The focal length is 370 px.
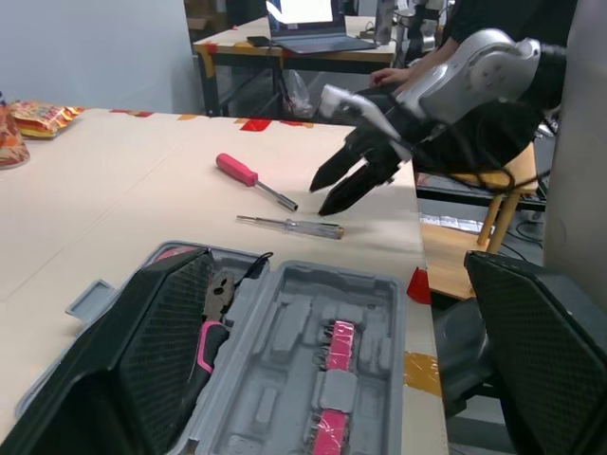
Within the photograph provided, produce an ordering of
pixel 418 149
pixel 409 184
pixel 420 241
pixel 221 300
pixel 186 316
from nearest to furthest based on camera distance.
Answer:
pixel 186 316 < pixel 221 300 < pixel 418 149 < pixel 420 241 < pixel 409 184

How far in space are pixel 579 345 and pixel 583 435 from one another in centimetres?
1.5

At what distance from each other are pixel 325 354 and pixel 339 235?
6.65 inches

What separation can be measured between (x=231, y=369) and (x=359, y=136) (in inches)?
9.65

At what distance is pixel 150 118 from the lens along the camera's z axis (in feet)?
2.378

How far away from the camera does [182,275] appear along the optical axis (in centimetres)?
8.2

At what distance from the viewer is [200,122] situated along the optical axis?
2.332ft

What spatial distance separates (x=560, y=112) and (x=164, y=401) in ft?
1.229

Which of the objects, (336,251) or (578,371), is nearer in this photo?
(578,371)

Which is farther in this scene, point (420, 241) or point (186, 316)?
point (420, 241)

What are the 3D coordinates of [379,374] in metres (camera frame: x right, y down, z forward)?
(0.053, 0.112, 0.282)

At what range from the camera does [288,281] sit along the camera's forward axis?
35.8cm

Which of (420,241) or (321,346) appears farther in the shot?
(420,241)

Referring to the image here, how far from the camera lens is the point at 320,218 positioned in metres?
0.464

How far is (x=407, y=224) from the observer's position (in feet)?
1.520

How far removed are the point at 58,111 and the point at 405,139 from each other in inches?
24.80

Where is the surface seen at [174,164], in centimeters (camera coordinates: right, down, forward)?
(-21.0, -9.9, 57.0)

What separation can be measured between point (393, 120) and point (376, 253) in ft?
0.467

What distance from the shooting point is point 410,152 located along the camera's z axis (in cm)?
37.1

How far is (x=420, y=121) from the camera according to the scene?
0.359 metres

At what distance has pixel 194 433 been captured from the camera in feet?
0.764

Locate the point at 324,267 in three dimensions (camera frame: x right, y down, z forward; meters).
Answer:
(0.015, 0.038, 0.359)

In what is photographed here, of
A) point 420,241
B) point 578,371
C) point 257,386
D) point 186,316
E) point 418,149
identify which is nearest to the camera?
point 578,371
